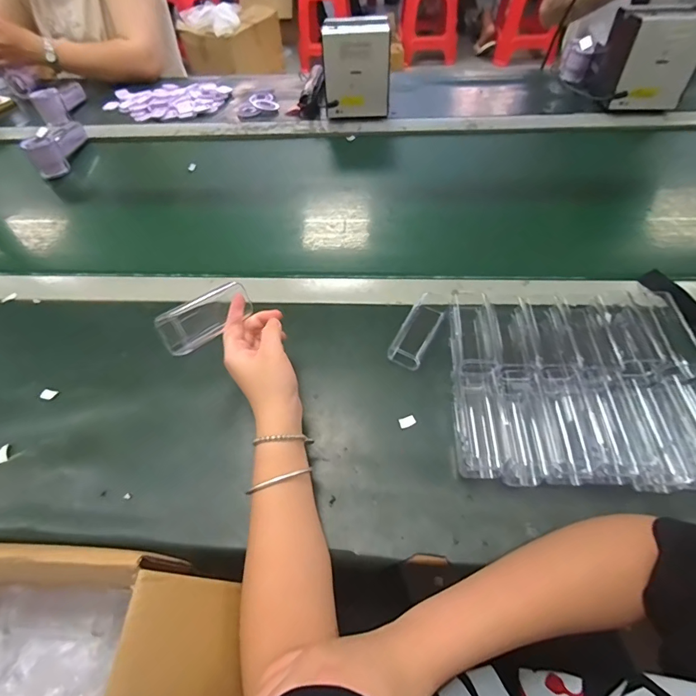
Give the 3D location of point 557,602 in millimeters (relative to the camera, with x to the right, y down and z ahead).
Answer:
(152, 185, 290)

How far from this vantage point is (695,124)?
31.45 inches

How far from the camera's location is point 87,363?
0.51m

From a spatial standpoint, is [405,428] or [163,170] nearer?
[405,428]

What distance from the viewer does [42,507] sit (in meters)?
0.41

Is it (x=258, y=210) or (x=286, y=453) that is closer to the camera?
(x=286, y=453)

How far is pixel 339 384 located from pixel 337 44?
0.65 metres

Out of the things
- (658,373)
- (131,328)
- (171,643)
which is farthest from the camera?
(131,328)

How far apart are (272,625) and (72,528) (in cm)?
23.7

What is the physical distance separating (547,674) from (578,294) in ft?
1.37

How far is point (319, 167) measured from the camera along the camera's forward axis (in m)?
0.76

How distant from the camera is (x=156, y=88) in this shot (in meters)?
0.97

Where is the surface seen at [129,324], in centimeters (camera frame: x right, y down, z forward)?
(-29.4, -3.2, 54.0)

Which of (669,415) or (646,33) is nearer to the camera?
(669,415)

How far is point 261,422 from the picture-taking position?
377 mm

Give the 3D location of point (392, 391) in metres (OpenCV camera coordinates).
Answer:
(0.052, 0.050, 0.461)

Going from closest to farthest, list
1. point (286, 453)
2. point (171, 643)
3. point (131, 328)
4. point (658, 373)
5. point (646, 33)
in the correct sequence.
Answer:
point (171, 643), point (286, 453), point (658, 373), point (131, 328), point (646, 33)

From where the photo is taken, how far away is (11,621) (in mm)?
405

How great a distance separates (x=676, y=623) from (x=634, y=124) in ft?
2.91

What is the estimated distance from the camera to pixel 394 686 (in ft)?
0.81

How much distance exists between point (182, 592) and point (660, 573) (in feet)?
1.18

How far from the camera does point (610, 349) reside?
1.440 ft

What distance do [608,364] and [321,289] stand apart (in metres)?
0.36
